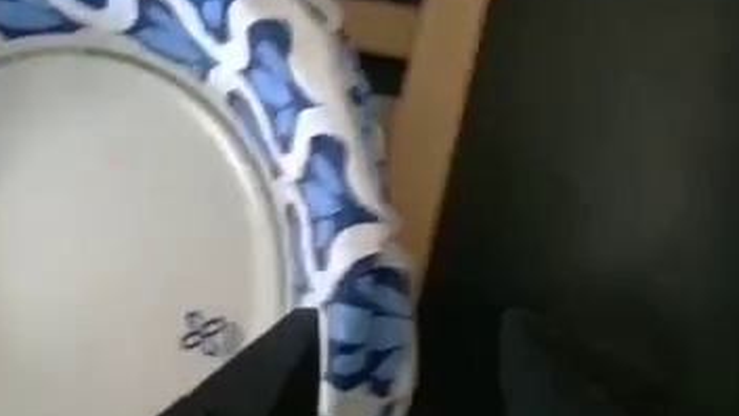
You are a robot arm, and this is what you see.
Input: Range to point [553, 152] (centimetres)? Return JSON.
Output: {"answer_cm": 18.8}
Input: How far is point [488, 356] from where the picture was taken (centimetres)? Return JSON.
Output: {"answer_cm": 18.7}
Input: How far away does point [366, 51] sit from the point where this was shot (centimetres)? Return JSON.
Output: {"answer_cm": 19.6}
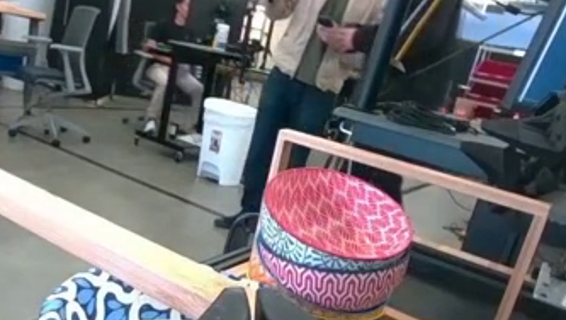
Input: Range to point [266, 210] (centimetres)? Return JSON.
Output: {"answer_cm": 44.0}
Input: How far is point [367, 104] from where the picture was taken (centimetres)? Return JSON.
Output: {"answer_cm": 134.1}
Input: How far away does point [94, 147] sit from the point where this was shot (centimetres)? Return JSON.
Output: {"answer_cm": 434.8}
